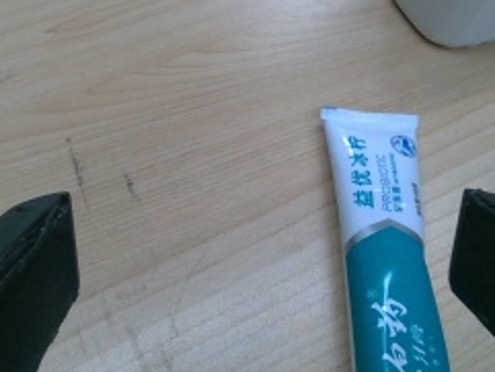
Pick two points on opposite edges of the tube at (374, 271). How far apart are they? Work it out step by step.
Physical size ≈ 3.0 cm
Opposite edges: (346, 275), (425, 266)
Size in the image = √((425 − 346)² + (275 − 266)²) = 80 px
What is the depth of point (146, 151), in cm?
21.6
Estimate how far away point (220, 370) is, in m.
0.167
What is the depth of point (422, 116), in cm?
22.2
